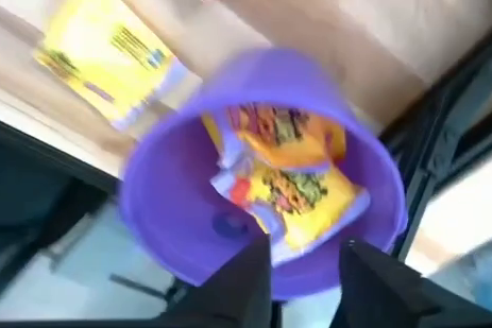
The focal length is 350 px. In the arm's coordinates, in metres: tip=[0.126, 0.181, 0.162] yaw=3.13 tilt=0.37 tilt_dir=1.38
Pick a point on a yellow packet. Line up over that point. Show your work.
Yellow packet: pixel (102, 50)
Where the gripper would land: (310, 67)
Gap right in the image ≈ -0.141 m
Gap up in the image ≈ 0.003 m
Image right, in the arm's axes = (cos(yaw), sin(yaw)) = (cos(3.13), sin(3.13)) = (-1.000, 0.012)
Image up, in the arm's axes = (-sin(yaw), cos(yaw)) = (-0.012, -1.000)
Move = gap right * image right + gap up * image up = -0.141 * (-1.000, 0.012) + 0.003 * (-0.012, -1.000) = (0.141, -0.005) m
Goal = tip + move = (0.126, 0.181) + (0.141, -0.005) = (0.267, 0.176) m
Length of the move = sqrt(0.141^2 + (-0.005)^2) = 0.141 m
Lined up to begin with (within 0.02 m)? 0.141 >= 0.02, so no
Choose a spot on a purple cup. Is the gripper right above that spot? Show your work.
Purple cup: pixel (172, 204)
Where the gripper would land: (310, 67)
Gap right in the image ≈ -0.083 m
Gap up in the image ≈ -0.066 m
Image right, in the arm's axes = (cos(yaw), sin(yaw)) = (cos(3.13), sin(3.13)) = (-1.000, 0.012)
Image up, in the arm's axes = (-sin(yaw), cos(yaw)) = (-0.012, -1.000)
Move = gap right * image right + gap up * image up = -0.083 * (-1.000, 0.012) + (-0.066) * (-0.012, -1.000) = (0.084, 0.065) m
Goal = tip + move = (0.126, 0.181) + (0.084, 0.065) = (0.210, 0.246) m
Length of the move = sqrt(0.084^2 + 0.065^2) = 0.106 m
Lined up (within 0.02 m)? 0.106 >= 0.02, so no
